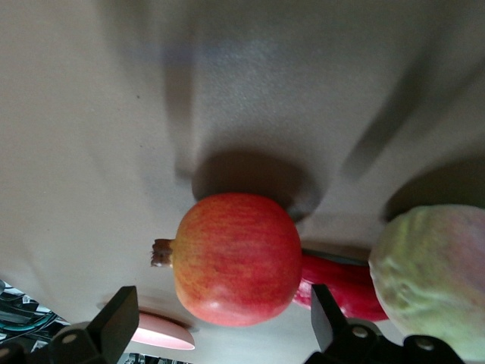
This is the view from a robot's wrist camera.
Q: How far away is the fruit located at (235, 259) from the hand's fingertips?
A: 30 millimetres away.
